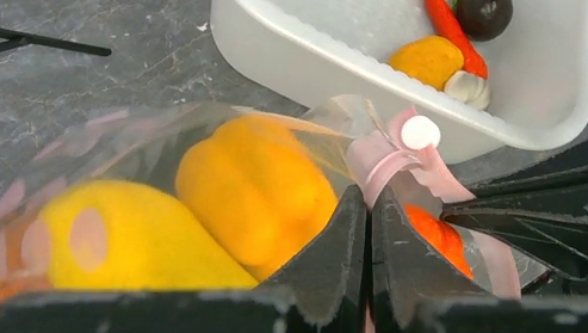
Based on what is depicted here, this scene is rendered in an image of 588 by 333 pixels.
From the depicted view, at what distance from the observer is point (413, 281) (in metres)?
0.080

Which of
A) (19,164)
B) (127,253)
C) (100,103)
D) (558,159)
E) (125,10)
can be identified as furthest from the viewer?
(125,10)

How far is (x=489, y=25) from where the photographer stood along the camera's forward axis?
526 millimetres

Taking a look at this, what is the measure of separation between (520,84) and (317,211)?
34.6 centimetres

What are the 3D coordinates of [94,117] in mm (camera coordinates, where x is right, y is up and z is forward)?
(-155, 40, 435)

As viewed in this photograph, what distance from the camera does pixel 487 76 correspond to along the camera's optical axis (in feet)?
1.730

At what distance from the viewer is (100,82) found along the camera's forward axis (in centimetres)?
44.5

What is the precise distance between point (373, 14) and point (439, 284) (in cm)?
49.7

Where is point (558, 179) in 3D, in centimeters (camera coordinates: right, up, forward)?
(12.1, -0.6, 22.1)

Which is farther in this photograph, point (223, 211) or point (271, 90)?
point (271, 90)

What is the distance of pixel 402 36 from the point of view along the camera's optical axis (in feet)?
1.771

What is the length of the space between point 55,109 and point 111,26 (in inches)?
3.37

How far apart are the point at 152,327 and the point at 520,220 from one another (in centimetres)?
23.6

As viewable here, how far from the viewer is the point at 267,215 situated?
24.6cm

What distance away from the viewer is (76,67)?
444 mm

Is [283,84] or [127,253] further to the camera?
[283,84]

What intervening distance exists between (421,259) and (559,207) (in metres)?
0.154

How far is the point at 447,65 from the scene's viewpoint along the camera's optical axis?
1.558 feet

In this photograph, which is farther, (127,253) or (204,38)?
(204,38)

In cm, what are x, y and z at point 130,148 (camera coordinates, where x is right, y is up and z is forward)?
(-12.4, 1.5, 42.4)

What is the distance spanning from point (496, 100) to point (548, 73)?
0.069m

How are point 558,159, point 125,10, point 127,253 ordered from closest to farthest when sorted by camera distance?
point 558,159 < point 127,253 < point 125,10

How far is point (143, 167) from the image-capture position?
1.369ft
